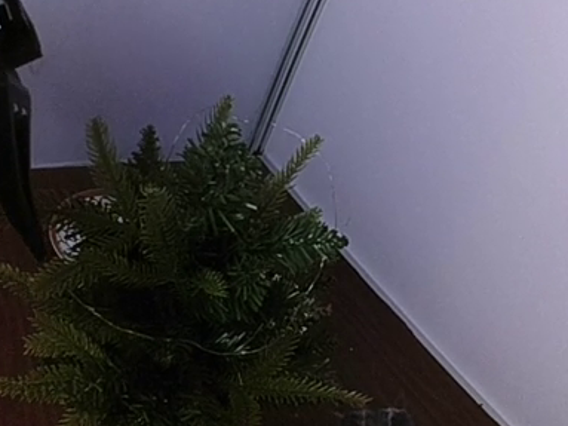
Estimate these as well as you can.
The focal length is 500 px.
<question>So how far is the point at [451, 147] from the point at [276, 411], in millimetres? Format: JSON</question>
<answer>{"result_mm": 481}</answer>
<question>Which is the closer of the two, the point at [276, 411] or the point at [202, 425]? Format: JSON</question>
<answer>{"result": "point at [202, 425]"}</answer>
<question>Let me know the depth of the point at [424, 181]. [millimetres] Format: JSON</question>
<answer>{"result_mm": 818}</answer>
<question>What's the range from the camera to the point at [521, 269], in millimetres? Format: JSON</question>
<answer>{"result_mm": 696}</answer>
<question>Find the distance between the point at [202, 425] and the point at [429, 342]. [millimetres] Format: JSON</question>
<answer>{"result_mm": 595}</answer>
